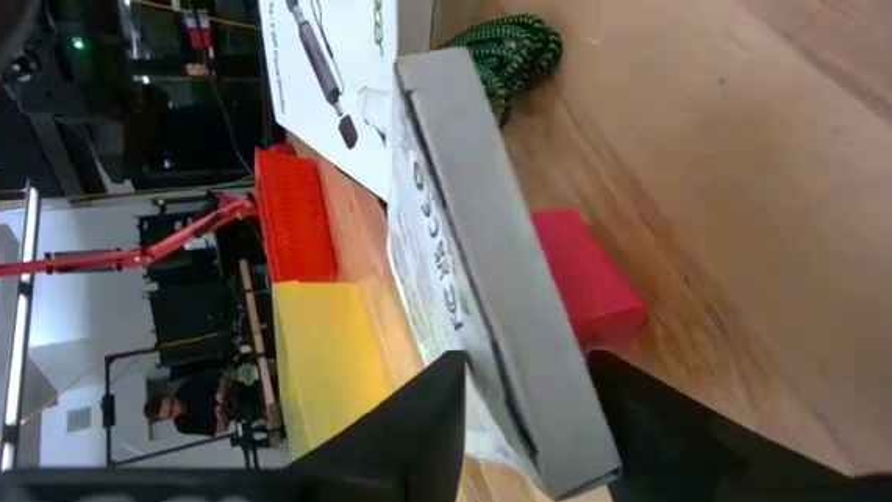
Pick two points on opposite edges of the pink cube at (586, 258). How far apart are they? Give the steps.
True span ≈ 4.2 cm
Endpoints: (568, 209), (619, 344)
Span in pixels = √((619 - 568)² + (344 - 209)²) = 144 px
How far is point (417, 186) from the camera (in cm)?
10.0
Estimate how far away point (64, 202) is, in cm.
448.3
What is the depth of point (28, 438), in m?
3.399
